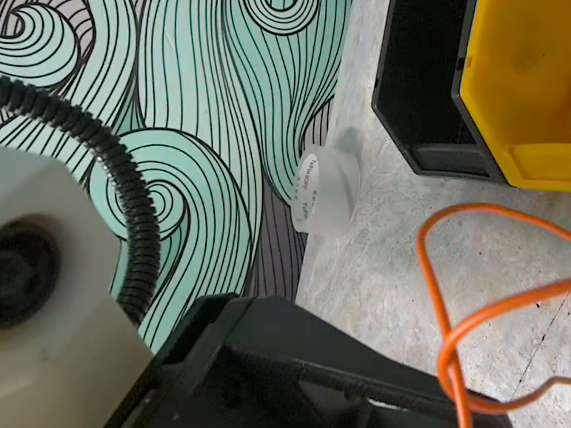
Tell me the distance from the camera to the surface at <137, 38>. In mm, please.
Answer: 697 millimeters
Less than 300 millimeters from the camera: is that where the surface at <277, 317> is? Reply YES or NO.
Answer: YES
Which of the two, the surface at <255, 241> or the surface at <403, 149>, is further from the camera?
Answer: the surface at <255, 241>
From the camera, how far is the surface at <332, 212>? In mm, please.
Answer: 573 millimeters
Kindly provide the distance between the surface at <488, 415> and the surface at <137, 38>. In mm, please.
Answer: 664 millimeters
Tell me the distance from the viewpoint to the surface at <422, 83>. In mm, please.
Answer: 379 millimeters
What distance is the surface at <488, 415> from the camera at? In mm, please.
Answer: 116 millimeters
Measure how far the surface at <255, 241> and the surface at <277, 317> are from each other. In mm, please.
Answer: 612 millimeters
